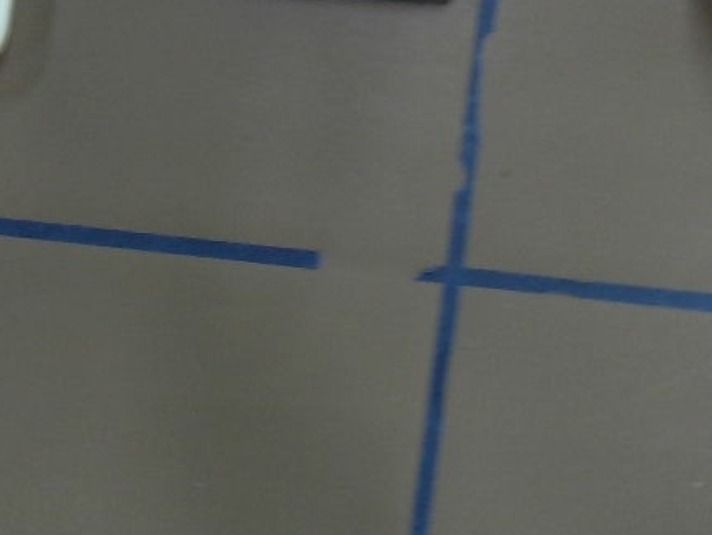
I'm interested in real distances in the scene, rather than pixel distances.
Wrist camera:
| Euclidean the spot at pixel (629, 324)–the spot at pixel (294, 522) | 8.2 inches |
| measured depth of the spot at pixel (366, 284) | 16.2 inches |
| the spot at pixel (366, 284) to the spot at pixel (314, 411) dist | 2.9 inches |
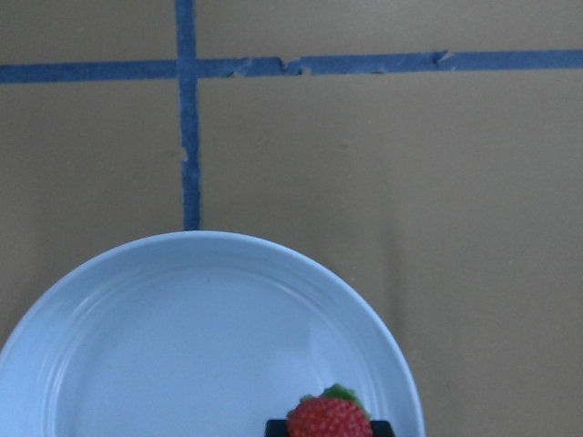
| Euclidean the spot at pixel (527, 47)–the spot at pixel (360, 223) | 5.0 inches |
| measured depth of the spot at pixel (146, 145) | 8.6 inches |
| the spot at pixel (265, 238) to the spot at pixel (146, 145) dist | 3.1 inches |
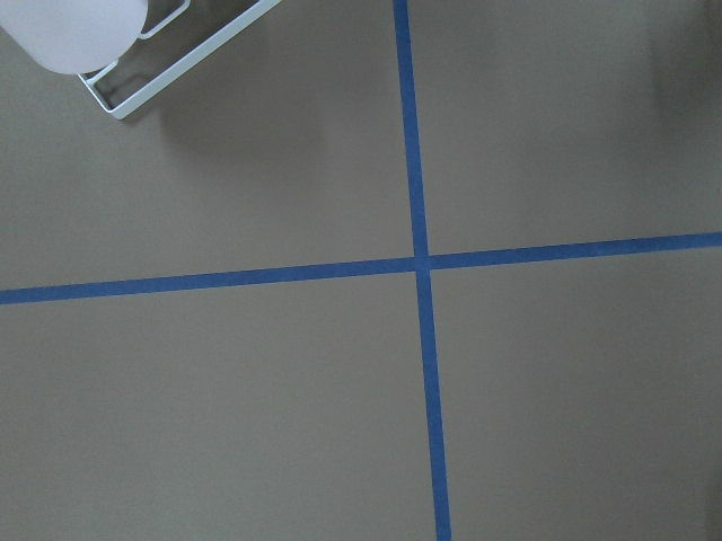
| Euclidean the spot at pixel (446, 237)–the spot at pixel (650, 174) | 5.7 inches |
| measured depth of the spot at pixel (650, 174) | 14.0 inches |
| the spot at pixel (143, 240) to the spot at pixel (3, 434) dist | 6.5 inches |
